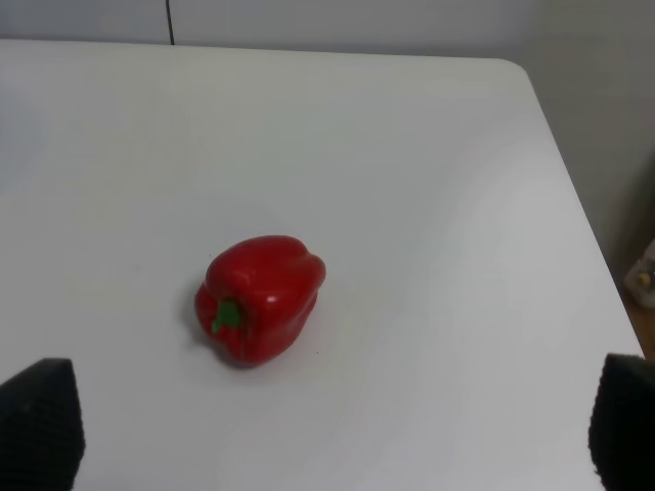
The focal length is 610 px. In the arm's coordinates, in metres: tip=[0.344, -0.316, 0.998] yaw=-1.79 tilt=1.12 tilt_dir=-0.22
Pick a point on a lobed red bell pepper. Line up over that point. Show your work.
Lobed red bell pepper: pixel (261, 298)
Going straight down, the gripper lands: below the picture
Error right in the picture ≈ -0.045 m
Error up in the picture ≈ 0.168 m
Picture right, in the arm's axes = (cos(yaw), sin(yaw)) = (cos(-1.79), sin(-1.79)) = (-0.217, -0.976)
Picture up, in the arm's axes = (-sin(yaw), cos(yaw)) = (0.976, -0.217)
Move = error right × picture right + error up × picture up = -0.045 × (-0.217, -0.976) + 0.168 × (0.976, -0.217) = (0.174, 0.007) m
Target = tip + move = (0.344, -0.316) + (0.174, 0.007) = (0.518, -0.309) m
Length of the move = √(0.174² + 0.007²) = 0.174 m
Lined up to begin with (within 0.02 m)? 0.174 ≥ 0.02, so no
